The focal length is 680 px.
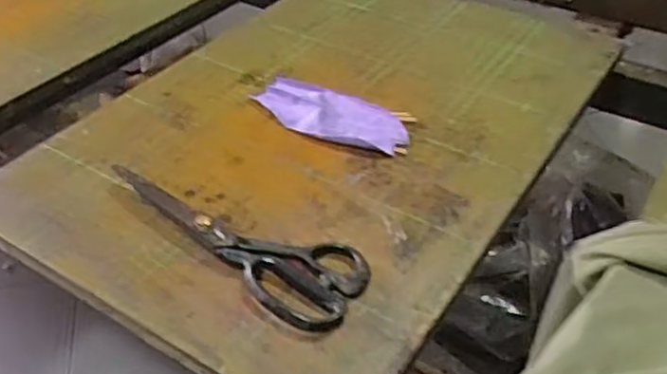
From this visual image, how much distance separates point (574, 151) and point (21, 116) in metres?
1.073

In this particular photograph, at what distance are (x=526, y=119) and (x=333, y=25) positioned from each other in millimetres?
284

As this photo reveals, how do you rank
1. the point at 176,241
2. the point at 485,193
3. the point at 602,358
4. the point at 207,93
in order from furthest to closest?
the point at 207,93 > the point at 485,193 > the point at 176,241 > the point at 602,358

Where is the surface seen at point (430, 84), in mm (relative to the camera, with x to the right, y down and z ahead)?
(104, -111, 730)

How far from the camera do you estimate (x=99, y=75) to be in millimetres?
779

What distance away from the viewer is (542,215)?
1.350 meters

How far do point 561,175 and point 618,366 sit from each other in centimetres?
97.4

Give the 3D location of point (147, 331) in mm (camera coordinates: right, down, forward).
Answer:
(-130, 101, 472)

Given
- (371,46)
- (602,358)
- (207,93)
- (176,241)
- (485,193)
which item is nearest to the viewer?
(602,358)

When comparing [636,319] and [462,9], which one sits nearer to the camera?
[636,319]

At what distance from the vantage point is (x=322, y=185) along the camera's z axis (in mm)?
588

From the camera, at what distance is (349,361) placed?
1.461 feet

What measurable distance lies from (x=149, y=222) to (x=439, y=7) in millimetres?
512

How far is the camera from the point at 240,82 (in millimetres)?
724

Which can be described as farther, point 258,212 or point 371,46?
point 371,46

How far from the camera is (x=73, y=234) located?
53.8 centimetres

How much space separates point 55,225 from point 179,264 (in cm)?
11.8

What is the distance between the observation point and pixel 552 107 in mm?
685

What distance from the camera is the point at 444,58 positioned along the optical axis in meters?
0.771

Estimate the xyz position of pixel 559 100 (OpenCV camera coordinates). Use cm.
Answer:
(23.2, -8.9, 69.5)

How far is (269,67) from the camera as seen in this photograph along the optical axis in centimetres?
74.9

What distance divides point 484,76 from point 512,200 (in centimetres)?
22.1

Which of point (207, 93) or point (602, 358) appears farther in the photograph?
point (207, 93)
